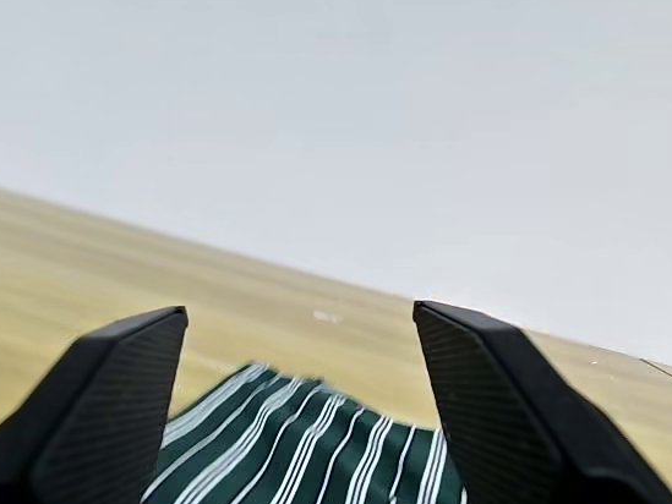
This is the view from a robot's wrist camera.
- Please estimate how far the point at [447, 481] lies from the point at [454, 151]. (in millimetres) Digits only.
= 380
- Camera-to-point at [333, 406] range, in millimetres? Digits only.
= 274
- What is the Euclidean distance between the point at [231, 480] and the point at [333, 406], in millimetres? Digits only.
= 95
